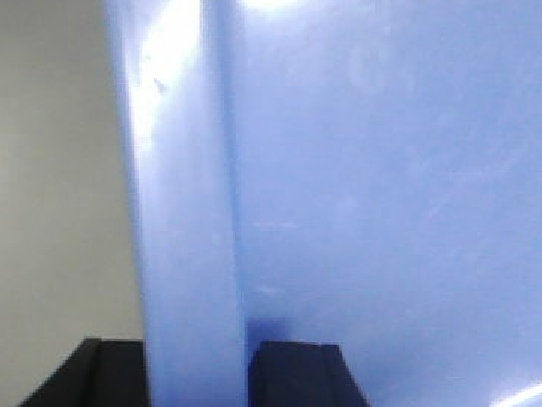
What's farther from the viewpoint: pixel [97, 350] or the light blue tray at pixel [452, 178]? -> The light blue tray at pixel [452, 178].
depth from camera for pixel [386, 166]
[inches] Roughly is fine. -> 5 inches.
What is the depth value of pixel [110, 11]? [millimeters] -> 89 millimeters.
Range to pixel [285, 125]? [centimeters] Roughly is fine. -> 13 centimeters.
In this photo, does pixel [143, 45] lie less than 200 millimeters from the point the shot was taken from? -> Yes.
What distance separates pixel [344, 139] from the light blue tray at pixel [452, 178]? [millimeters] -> 21 millimeters.
